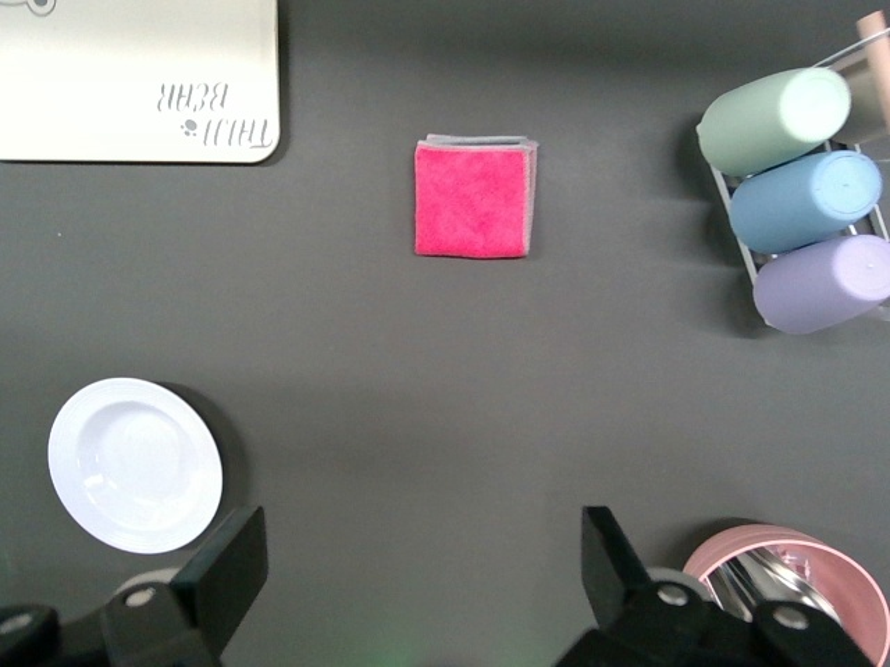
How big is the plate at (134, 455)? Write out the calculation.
Actual size: about 22.3 cm
Edge pixels: (53, 424), (217, 506)
Size in pixels = sqrt((217 - 53)^2 + (506 - 424)^2) = 183 px
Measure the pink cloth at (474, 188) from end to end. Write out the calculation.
Actual size: about 12.4 cm
Edge pixels: (472, 257), (476, 138)
Size in pixels = sqrt((476 - 472)^2 + (257 - 138)^2) = 119 px
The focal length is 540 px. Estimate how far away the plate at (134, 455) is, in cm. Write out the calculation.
Depth = focal length * actual size / size in pixels = 540 * 22.3 / 183 = 65.8 cm
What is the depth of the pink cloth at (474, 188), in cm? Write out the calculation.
Depth = focal length * actual size / size in pixels = 540 * 12.4 / 119 = 56.3 cm
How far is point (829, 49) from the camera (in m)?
0.52
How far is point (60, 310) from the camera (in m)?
0.66
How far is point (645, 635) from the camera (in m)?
0.10
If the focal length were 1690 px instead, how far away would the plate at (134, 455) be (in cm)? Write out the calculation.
Depth = focal length * actual size / size in pixels = 1690 * 22.3 / 183 = 205.9 cm
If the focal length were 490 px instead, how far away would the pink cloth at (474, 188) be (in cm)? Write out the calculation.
Depth = focal length * actual size / size in pixels = 490 * 12.4 / 119 = 51.1 cm
